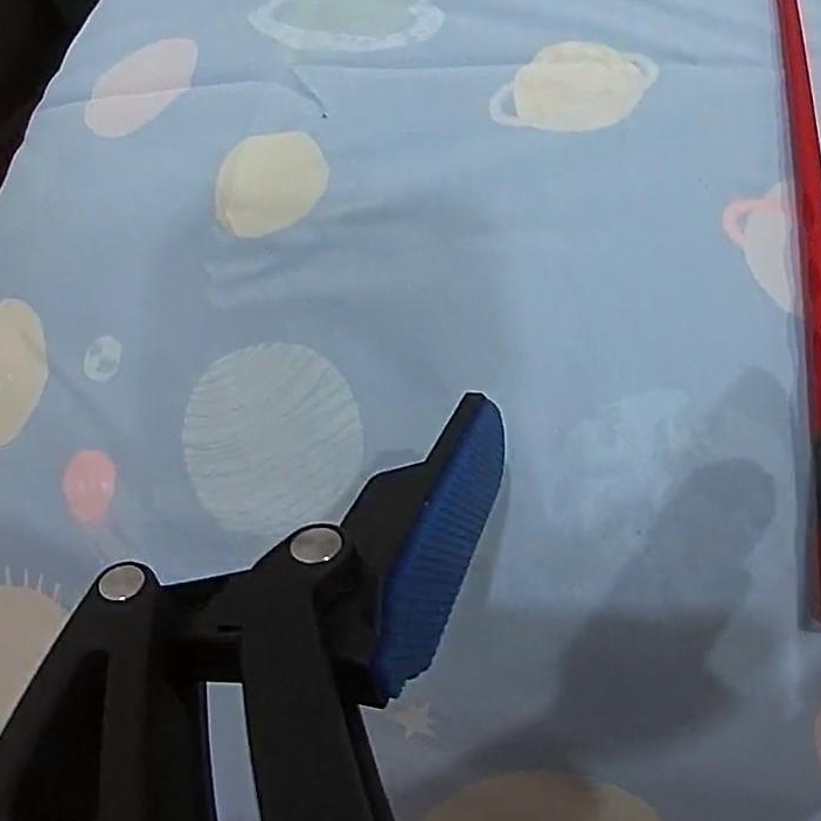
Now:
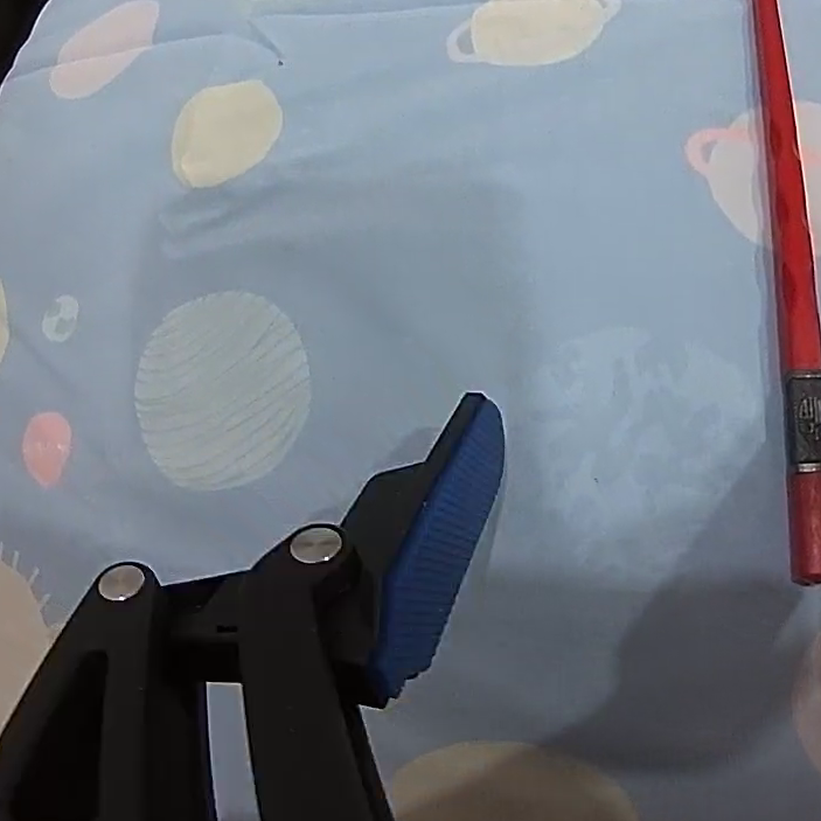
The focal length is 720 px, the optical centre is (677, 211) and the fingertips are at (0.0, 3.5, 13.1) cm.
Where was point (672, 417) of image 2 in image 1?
[710, 476]
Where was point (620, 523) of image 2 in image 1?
[660, 572]
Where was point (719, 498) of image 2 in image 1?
[753, 551]
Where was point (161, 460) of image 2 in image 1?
[210, 504]
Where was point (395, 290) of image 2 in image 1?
[444, 349]
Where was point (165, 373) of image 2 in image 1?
[213, 419]
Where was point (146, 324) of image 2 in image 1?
[192, 369]
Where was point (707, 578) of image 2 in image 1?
[737, 621]
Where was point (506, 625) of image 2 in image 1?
[548, 664]
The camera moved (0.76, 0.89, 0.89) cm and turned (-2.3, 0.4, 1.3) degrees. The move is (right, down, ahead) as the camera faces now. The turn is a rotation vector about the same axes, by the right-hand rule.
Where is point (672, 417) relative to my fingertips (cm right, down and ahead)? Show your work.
Same point in image 1: (710, 476)
Lens distortion: small
With the camera's turn undone = (710, 476) rotated by (2.3, -0.4, -1.3) degrees = (710, 443)
Parallax in x = 710 - 672 = 38 px
Pixels from centre = 710 - 677 = 33 px
Depth = (focal length × move right - pixels from centre × move ahead) / parallax = (720 × 0.76 - 33 × 0.89) / 38 = (547.2 - 29.37) / 38 = 517.83 / 38 = 13.6 cm
Right of the camera = (x - centre x) × depth / focal length = (672 - 677) × 13.6 / 720 = -0.1 cm
Down from the camera = (y - centre y) × depth / focal length = (417 - 211) × 13.6 / 720 = 3.9 cm
From the fingertips = (right, down, depth) - fingertips = (-0.1, 3.9, 13.6) - (0.0, 3.5, 13.1) = (-0.1, 0.4, 0.5) cm
Would closing now pinch that exact spot? yes
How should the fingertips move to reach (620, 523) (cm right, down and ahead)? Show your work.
Same point in image 1: (660, 572)
Lens distortion: noticeable, but triangulation still works here
With the camera's turn undone = (660, 572) rotated by (2.3, -0.4, -1.3) degrees = (663, 537)
Parallax in x = 663 - 620 = 43 px
Pixels from centre = 663 - 677 = -14 px
Depth = (focal length × move right - pixels from centre × move ahead) / parallax = (720 × 0.76 - (-14) × 0.89) / 43 = (547.2 - (-12.46)) / 43 = 559.66 / 43 = 13.0 cm
Right of the camera ≈ -1.1 cm
Down from the camera ≈ 6.1 cm
From the fingertips = (right, down, depth) - fingertips = (-1.1, 6.1, 13.0) - (0.0, 3.5, 13.1) = (-1.1, 2.6, -0.1) cm
Would closing now pinch that exact spot? no
